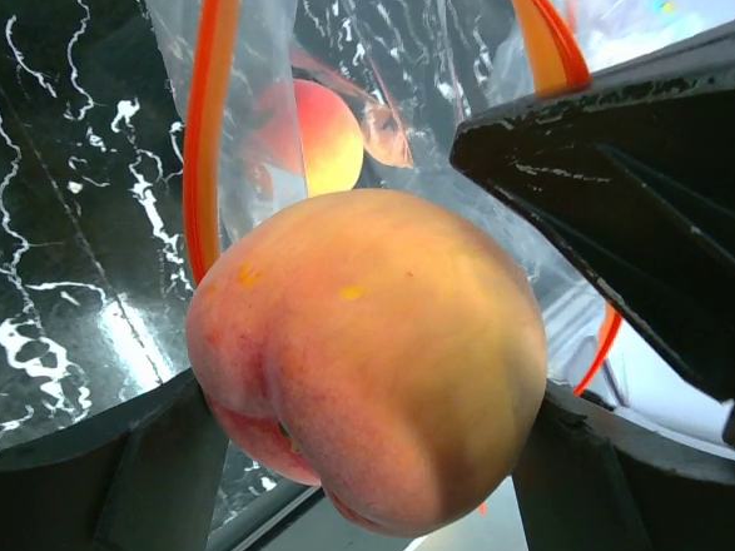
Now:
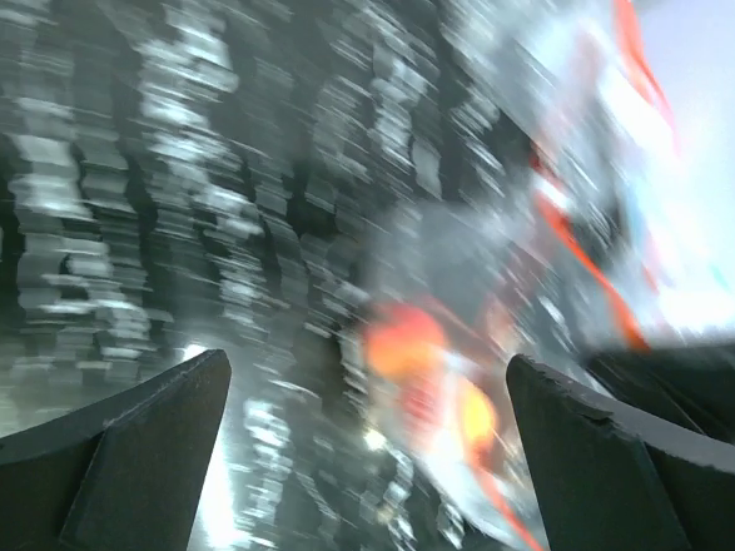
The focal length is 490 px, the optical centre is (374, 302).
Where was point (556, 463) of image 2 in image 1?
on the gripper
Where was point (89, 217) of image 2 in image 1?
out of view
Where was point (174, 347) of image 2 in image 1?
out of view
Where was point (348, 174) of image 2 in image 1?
out of view
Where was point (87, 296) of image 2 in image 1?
out of view
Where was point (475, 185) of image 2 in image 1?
out of view
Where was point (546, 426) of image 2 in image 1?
on the gripper
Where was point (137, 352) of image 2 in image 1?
out of view
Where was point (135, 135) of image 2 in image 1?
out of view
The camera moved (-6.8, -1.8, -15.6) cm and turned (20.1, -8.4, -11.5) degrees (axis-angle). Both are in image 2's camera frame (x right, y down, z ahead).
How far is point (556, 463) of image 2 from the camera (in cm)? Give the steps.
In image 1: it moves with the camera, so can't triangulate
Depth by eye ≈ 11.4 cm
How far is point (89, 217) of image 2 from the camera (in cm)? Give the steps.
In image 1: out of view, so can't triangulate
Depth by eye ≈ 37.8 cm
